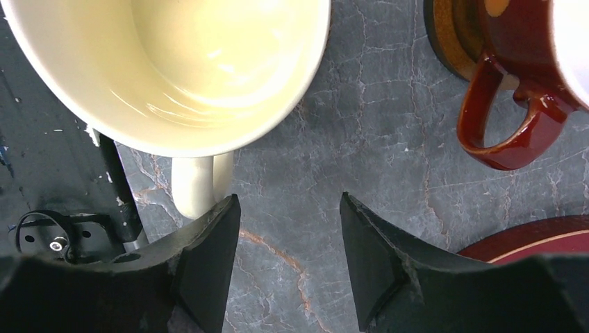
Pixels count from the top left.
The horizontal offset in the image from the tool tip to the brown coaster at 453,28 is nine centimetres to the right.
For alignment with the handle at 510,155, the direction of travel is right.
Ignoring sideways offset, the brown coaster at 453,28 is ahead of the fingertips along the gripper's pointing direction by eight centimetres.
